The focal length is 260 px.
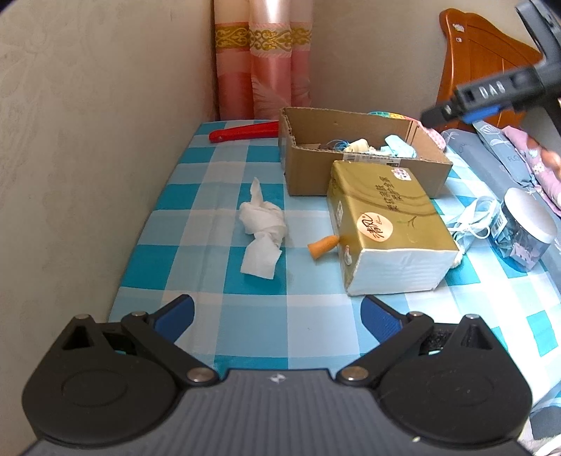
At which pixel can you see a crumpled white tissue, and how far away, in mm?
[261, 228], 242 mm

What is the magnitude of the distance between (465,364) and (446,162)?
1.060ft

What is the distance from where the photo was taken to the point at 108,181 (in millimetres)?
202

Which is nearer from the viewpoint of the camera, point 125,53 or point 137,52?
point 125,53

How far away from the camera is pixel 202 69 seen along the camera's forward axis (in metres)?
0.458

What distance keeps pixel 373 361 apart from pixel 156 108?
350mm

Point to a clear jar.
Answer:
(526, 232)

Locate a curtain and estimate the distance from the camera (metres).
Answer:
(263,60), 0.466 metres

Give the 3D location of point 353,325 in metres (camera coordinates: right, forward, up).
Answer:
(0.063, 0.200, -0.074)

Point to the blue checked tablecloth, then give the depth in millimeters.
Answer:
[217, 168], 365 millimeters

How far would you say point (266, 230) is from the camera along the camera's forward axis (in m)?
0.241

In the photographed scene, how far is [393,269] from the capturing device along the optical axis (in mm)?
193

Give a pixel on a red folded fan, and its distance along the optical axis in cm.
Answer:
(245, 132), 43.3 cm

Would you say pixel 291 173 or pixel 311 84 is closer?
pixel 291 173

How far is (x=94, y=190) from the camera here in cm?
18.1

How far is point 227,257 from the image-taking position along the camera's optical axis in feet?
0.819

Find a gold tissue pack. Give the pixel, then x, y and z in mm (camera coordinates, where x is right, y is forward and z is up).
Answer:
(389, 228), at (89, 193, 6)

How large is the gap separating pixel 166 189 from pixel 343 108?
3.448 feet

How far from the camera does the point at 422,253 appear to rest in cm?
18.1

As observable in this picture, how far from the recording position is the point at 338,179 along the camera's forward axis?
0.251m

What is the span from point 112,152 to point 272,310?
0.207 metres

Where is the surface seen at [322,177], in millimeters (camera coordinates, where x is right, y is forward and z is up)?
(53, 295, 68)

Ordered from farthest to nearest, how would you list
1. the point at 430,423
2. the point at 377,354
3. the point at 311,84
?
the point at 311,84 → the point at 377,354 → the point at 430,423
